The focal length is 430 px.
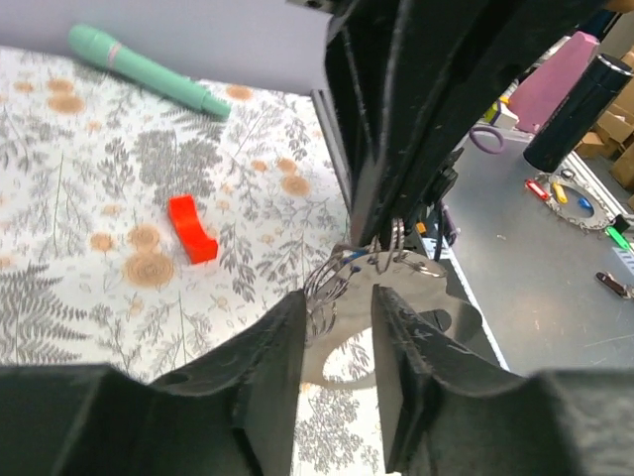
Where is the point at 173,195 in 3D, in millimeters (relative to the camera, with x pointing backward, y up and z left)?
(-498, 48, 163)

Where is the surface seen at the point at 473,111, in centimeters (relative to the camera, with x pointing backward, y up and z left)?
(-12.6, 3.8, -4.7)

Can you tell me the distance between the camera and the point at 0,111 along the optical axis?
514 mm

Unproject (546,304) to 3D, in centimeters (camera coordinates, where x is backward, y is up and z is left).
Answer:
(-54.0, -8.8, -30.3)

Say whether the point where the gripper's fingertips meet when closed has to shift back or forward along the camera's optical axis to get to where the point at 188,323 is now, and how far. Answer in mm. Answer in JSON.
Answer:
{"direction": "forward", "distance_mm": 249}

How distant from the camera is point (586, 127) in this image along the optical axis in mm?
716

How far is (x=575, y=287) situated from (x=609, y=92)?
1.108 feet

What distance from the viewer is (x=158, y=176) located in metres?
0.513

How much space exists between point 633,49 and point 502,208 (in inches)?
138.59

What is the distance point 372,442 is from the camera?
1.201 ft

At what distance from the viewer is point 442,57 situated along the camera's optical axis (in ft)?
0.366

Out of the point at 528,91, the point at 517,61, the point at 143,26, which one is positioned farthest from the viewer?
the point at 528,91

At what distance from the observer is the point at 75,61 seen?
2.027 ft

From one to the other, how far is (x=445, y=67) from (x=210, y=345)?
0.337 m

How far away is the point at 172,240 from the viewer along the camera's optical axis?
17.98 inches

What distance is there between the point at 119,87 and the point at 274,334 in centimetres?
62.0

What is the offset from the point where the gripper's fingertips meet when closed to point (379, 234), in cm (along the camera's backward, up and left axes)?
(-0.9, 2.2, -1.6)

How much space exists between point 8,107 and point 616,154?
358.3 cm

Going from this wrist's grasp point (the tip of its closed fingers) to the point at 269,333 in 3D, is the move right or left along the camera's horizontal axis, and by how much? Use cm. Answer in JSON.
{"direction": "left", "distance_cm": 1.8}

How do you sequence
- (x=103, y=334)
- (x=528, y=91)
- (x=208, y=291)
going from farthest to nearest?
(x=528, y=91) → (x=208, y=291) → (x=103, y=334)

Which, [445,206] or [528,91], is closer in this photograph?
[445,206]

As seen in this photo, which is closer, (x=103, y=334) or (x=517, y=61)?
(x=517, y=61)

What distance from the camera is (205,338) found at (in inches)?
15.43

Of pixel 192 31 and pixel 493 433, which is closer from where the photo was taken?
pixel 493 433

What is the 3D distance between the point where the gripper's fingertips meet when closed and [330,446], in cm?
25.9

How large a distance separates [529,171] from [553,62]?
250 millimetres

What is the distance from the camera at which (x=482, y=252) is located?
0.578 m
